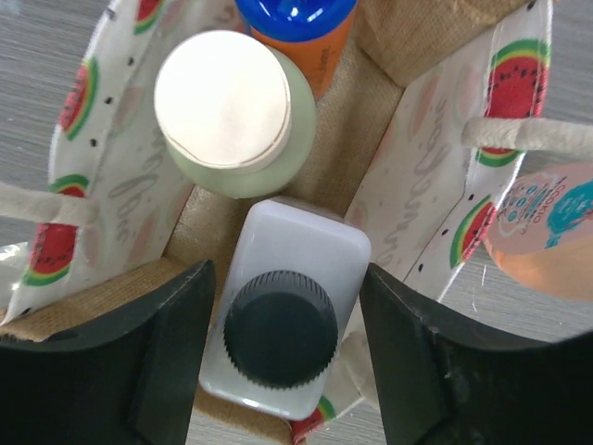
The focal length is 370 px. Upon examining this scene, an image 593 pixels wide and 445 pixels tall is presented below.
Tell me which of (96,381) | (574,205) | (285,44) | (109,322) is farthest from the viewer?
(574,205)

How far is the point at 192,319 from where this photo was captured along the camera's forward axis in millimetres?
119

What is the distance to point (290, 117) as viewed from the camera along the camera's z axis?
129 millimetres

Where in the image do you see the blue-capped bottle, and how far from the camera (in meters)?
(296, 14), 0.142 meters

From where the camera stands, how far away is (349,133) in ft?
0.903

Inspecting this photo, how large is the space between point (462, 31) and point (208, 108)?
126mm

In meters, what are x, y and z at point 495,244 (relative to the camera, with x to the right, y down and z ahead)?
(0.143, 0.012, 0.254)

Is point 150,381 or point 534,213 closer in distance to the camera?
point 150,381

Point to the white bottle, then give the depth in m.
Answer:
(296, 243), 0.120 m

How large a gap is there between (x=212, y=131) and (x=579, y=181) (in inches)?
8.22

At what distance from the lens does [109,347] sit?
0.068 metres

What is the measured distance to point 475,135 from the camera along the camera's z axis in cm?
15.3

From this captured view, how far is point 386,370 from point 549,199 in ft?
0.586

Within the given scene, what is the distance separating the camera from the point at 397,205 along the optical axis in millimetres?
217

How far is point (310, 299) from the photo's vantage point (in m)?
0.105

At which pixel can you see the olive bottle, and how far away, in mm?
(222, 97), 124 mm

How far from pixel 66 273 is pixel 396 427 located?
146 mm

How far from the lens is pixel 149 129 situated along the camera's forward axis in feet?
0.605

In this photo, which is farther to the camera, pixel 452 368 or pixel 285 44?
pixel 285 44

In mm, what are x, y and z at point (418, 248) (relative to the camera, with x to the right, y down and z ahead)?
(61, 11, 174)
